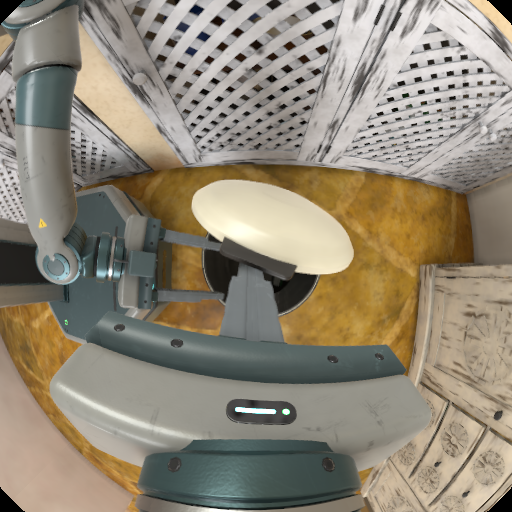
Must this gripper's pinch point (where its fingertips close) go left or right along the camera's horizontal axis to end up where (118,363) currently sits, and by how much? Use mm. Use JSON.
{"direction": "left", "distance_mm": 35}

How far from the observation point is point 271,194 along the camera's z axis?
0.870 feet

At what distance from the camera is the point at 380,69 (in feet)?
0.846

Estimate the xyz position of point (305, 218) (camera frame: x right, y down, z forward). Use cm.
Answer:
(5.9, -4.5, 24.0)

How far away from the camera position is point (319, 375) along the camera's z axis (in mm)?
61

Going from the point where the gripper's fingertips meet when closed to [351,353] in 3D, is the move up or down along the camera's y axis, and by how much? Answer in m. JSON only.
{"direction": "down", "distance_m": 0.024}

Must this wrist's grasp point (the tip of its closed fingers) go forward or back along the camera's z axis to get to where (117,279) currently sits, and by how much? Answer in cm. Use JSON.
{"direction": "forward", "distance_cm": 2.9}

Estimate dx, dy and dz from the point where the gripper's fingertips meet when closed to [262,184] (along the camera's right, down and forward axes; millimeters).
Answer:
(16, -125, 96)

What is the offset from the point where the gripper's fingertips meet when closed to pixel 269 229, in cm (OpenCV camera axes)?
(2.0, -4.2, -0.2)

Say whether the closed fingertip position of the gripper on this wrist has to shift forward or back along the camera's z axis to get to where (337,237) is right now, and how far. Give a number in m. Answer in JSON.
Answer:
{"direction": "forward", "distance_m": 0.039}

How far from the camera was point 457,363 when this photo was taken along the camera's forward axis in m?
0.435

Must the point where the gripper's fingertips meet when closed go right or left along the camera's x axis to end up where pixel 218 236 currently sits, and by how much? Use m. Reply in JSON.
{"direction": "left", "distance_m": 0.032}

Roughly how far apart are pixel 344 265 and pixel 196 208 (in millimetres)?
188

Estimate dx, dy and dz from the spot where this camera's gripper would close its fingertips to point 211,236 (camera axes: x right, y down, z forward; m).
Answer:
(-0.088, -0.058, 0.226)

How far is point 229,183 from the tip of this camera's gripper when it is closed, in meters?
0.147

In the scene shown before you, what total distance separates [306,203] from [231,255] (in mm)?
161

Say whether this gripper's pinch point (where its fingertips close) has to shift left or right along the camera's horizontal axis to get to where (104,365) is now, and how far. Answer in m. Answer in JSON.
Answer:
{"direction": "left", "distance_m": 0.039}

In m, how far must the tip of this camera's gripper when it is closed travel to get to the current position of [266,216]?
0.062

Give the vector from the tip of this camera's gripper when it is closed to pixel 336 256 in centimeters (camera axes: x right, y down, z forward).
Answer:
(9.8, -1.6, 1.6)

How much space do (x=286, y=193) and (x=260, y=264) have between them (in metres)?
0.157
